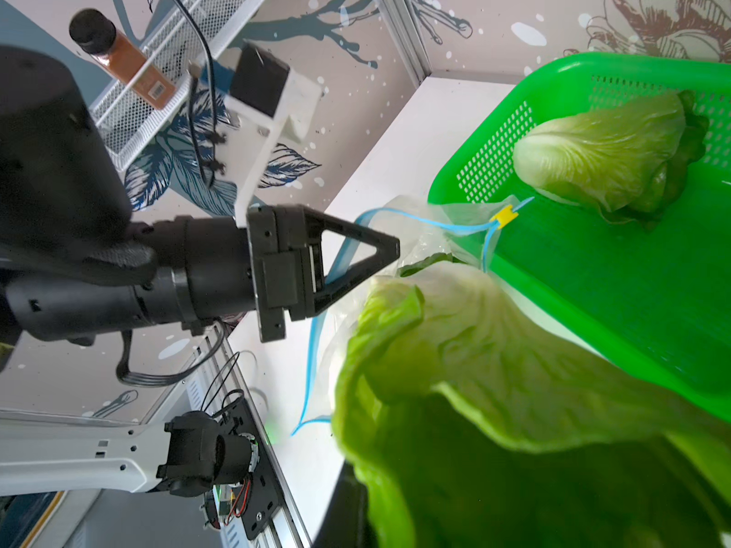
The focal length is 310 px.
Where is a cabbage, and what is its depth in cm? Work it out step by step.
Pixel: (610, 158)
Edges: (602, 109), (630, 220)
Span in pixels = sqrt((630 - 602)**2 + (220 - 109)**2) = 114 px
Actual span ~ 11.8 cm
Depth = focal length * actual span / span in pixels = 310 * 11.8 / 114 = 32.1 cm
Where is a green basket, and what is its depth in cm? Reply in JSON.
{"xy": [689, 299], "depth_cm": 30.2}
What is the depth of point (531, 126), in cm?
42.8
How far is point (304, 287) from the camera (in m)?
0.187
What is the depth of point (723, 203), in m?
0.319
